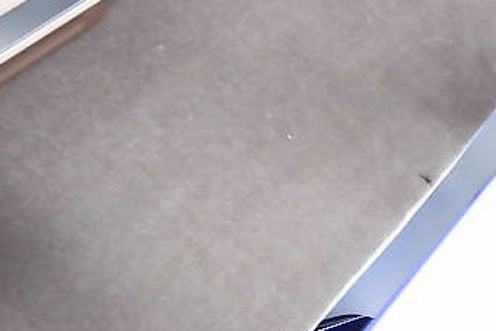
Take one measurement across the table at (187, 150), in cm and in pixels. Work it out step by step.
Physical span ≈ 23.3 cm
Edge pixels: (83, 35), (327, 304)
Apparent span = sqrt((327 - 83)^2 + (304 - 35)^2) = 363 px
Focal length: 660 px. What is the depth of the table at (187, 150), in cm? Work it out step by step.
Distance from the camera = focal length * physical span / apparent span = 660 * 23.3 / 363 = 42.4 cm
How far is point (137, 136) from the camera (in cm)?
41.5
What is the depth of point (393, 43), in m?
0.49
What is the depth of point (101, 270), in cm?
38.1
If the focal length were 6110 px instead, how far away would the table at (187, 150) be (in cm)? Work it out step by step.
Distance from the camera = focal length * physical span / apparent span = 6110 * 23.3 / 363 = 392.2 cm
